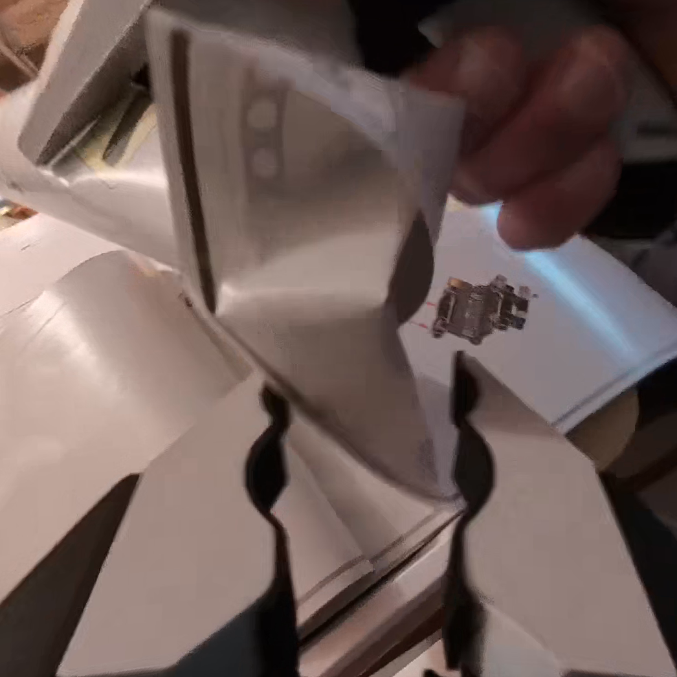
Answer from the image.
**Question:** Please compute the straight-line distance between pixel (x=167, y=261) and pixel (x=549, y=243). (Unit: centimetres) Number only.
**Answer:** 9.8

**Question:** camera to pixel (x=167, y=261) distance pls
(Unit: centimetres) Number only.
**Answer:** 14.4

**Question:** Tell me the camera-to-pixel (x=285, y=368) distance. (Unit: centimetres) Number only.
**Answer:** 9.9

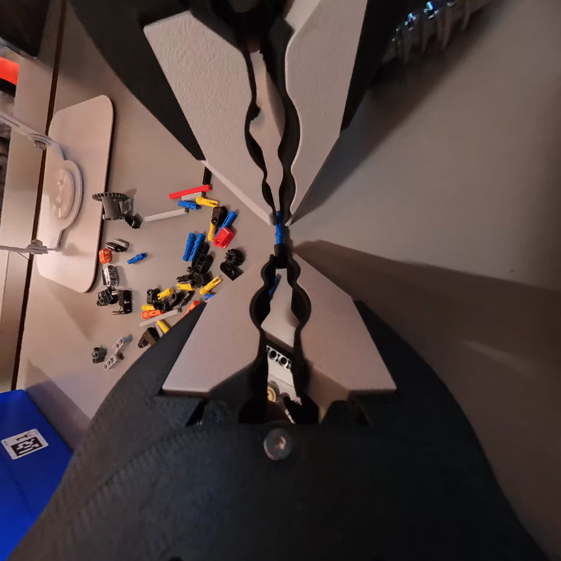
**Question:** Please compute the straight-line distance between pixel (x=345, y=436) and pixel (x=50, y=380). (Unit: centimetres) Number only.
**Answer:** 44.1

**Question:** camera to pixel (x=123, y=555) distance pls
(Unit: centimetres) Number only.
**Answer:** 3.6

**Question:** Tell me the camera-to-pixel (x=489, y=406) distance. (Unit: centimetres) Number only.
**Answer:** 10.6

